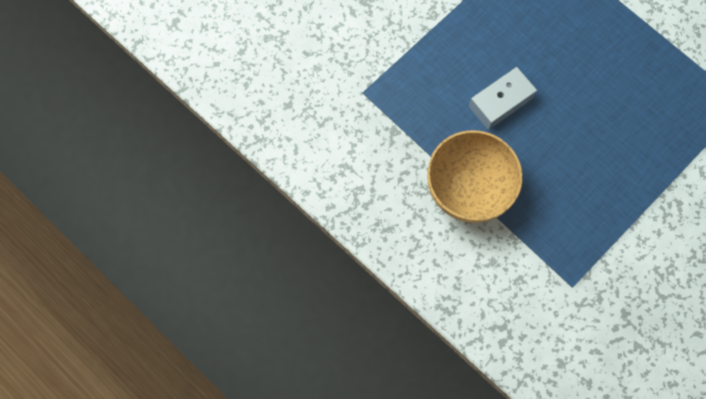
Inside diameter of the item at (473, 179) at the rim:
0.096 meters
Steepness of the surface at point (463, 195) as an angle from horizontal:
0°
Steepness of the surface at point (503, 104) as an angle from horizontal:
0°
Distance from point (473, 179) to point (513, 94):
0.108 meters
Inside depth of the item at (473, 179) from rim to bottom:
0.046 meters
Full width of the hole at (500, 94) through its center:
0.008 meters
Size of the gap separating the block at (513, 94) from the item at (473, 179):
0.027 meters
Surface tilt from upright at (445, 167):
48°
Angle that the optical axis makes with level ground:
74°
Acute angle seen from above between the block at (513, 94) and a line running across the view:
36°
